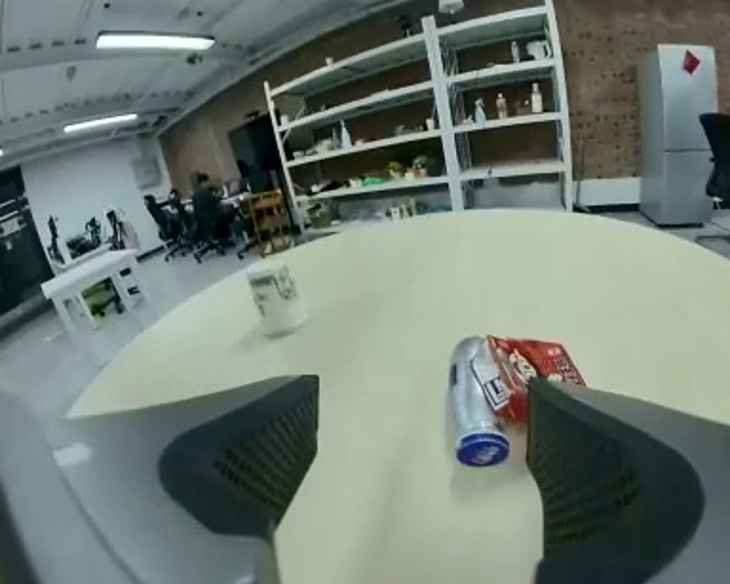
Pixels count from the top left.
The packet at (x=538, y=364) vs pixel (x=557, y=147), which is nearer the lens?
The packet at (x=538, y=364)
i need the depth for the can at (x=476, y=404)
[meters]
0.19 m
Work out how far pixel (x=409, y=271) is from the camera's viewpoint. [meters]
0.48 m
Which one is more distant from the lens: pixel (x=633, y=187) or pixel (x=339, y=80)?
Pixel (x=339, y=80)
So is pixel (x=331, y=463) further from the camera than 0.091 m, would you say? Reply YES or NO.
YES
